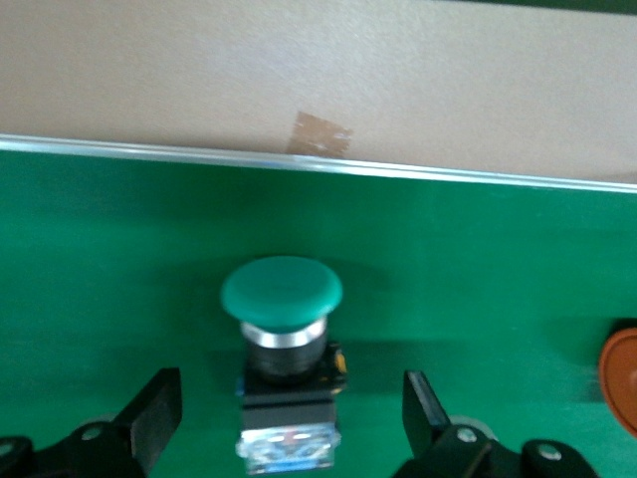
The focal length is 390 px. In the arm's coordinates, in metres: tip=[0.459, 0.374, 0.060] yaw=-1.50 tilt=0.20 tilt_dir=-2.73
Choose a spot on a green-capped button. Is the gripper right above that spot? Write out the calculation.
Green-capped button: pixel (280, 293)
Spot straight below the gripper: (295, 380)
Error right in the image ≈ -0.005 m
Error up in the image ≈ 0.047 m
Image right, in the arm's axes = (cos(yaw), sin(yaw)) = (cos(-1.50), sin(-1.50)) = (0.071, -0.997)
Image up, in the arm's axes = (-sin(yaw), cos(yaw)) = (0.997, 0.071)
Move = error right * image right + error up * image up = -0.005 * (0.071, -0.997) + 0.047 * (0.997, 0.071) = (0.047, 0.008) m
Target = tip + move = (0.459, 0.374) + (0.047, 0.008) = (0.506, 0.382) m
Length of the move = sqrt(0.047^2 + 0.008^2) = 0.048 m
Lined up (within 0.02 m)? 0.048 >= 0.02, so no
